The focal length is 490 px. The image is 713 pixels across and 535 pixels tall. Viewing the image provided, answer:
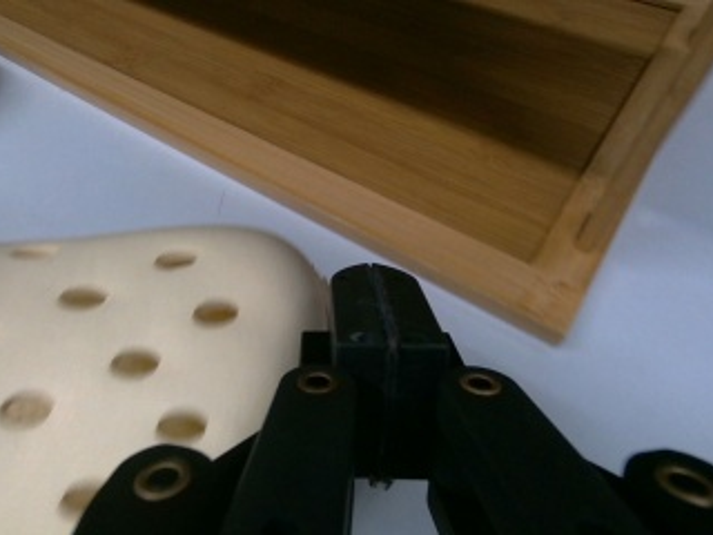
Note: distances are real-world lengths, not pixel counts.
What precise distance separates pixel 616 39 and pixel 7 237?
301 mm

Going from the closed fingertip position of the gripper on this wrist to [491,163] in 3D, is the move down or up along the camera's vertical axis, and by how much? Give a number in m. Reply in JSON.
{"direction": "up", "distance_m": 0.050}

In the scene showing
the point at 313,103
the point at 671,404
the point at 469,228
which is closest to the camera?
the point at 671,404

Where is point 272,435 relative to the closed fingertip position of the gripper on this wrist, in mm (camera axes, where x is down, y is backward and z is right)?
(14, 53, -11)

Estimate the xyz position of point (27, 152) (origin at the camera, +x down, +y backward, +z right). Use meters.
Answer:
(-0.057, -0.227, -0.163)

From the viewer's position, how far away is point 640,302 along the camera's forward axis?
0.581 feet

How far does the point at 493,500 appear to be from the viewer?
0.054m

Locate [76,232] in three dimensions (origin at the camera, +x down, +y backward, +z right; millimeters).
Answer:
(-15, -200, -121)

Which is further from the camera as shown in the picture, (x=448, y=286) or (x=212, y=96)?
(x=212, y=96)

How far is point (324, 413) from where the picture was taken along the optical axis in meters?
0.064

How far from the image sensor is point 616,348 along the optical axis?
16.8 cm

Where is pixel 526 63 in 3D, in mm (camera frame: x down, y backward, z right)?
(-99, -241, 82)

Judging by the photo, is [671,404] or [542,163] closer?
[671,404]

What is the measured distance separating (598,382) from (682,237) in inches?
2.86

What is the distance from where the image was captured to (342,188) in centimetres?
19.7

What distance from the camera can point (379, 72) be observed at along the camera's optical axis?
0.797ft

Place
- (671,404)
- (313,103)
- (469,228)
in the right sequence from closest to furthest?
(671,404) → (469,228) → (313,103)

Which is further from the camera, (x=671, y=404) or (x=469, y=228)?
(x=469, y=228)

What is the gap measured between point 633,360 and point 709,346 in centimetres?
2.5

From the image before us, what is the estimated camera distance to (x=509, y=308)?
0.553 ft

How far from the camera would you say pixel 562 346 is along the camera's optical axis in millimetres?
168

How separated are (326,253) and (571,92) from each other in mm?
139

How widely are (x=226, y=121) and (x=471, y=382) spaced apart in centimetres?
19.3

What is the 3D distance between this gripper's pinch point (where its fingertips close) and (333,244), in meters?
0.083

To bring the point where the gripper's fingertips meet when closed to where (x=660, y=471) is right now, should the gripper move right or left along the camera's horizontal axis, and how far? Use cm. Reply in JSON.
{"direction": "right", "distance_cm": 3.5}

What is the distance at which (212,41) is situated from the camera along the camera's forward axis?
263 millimetres

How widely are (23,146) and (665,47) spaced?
316mm
